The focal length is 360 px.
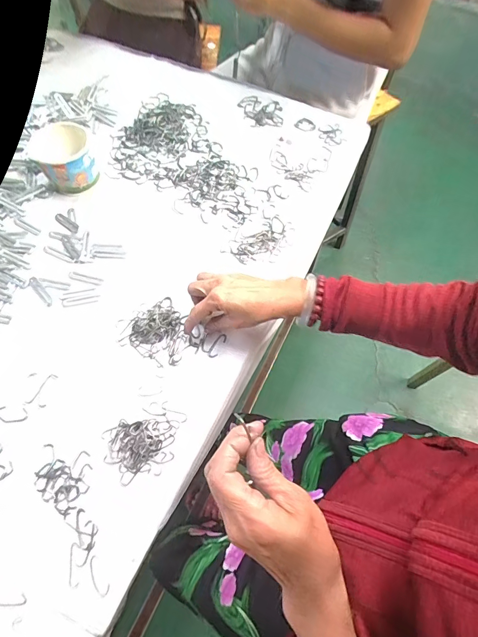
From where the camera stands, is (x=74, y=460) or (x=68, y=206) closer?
(x=74, y=460)

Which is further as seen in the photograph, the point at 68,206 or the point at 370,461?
the point at 68,206

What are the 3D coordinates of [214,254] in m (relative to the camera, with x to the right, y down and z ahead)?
(-0.037, -0.097, 0.545)

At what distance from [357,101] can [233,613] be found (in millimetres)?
914

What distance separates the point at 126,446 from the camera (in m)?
0.42

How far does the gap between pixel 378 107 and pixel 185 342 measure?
0.91 m

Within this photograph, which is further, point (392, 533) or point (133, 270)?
point (133, 270)

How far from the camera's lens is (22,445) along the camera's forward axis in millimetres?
421

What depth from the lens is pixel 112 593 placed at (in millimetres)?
357

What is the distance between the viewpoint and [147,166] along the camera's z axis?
0.63 meters

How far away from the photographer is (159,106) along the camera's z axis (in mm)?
707

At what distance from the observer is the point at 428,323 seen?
0.36m

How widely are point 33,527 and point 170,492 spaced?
0.481ft

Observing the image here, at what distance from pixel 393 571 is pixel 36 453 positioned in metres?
0.39

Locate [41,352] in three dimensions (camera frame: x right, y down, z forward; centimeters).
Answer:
(-26.3, 4.5, 47.4)

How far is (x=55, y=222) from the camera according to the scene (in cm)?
57.6

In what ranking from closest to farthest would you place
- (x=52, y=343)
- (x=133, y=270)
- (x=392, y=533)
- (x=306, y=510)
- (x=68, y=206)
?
(x=306, y=510), (x=392, y=533), (x=52, y=343), (x=133, y=270), (x=68, y=206)

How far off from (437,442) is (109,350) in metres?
0.42

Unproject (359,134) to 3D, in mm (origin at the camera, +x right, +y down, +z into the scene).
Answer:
(224, -342, 663)

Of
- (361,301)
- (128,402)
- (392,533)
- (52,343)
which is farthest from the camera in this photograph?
(52,343)

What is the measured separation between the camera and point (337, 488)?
1.263 ft

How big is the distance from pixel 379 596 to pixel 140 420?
0.955 feet

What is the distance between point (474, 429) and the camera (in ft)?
4.09
